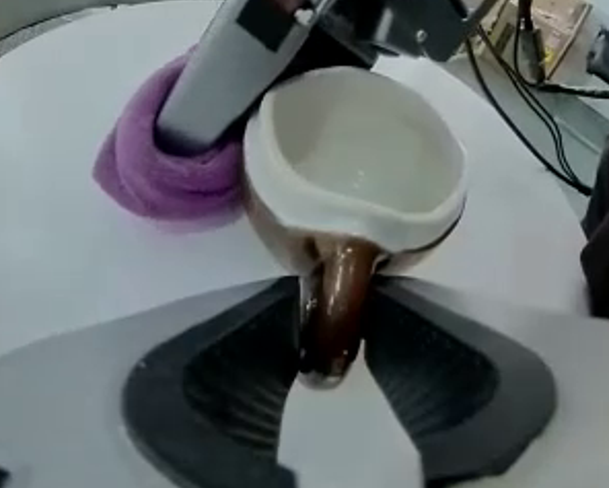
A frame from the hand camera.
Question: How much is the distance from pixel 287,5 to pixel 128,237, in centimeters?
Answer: 14.0 centimetres.

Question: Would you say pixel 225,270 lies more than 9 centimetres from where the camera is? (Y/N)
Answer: Y.

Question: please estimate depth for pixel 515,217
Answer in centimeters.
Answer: 21.8 centimetres.

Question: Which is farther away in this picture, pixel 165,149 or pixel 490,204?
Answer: Pixel 490,204.

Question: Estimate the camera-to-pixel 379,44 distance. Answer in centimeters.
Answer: 12.5 centimetres.

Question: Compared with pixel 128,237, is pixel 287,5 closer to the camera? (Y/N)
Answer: Y.

